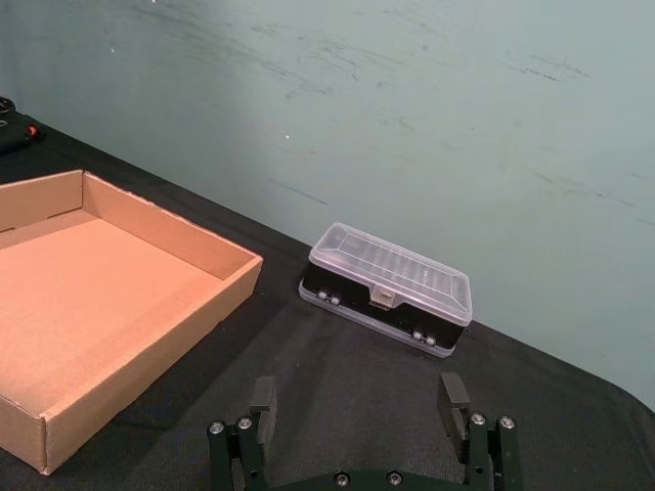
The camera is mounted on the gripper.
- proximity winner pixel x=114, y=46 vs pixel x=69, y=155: pixel x=69, y=155
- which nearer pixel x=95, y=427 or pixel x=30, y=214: pixel x=95, y=427
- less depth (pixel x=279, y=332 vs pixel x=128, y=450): pixel x=128, y=450
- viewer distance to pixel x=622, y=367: 668 millimetres
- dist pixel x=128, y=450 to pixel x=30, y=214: 240 millimetres
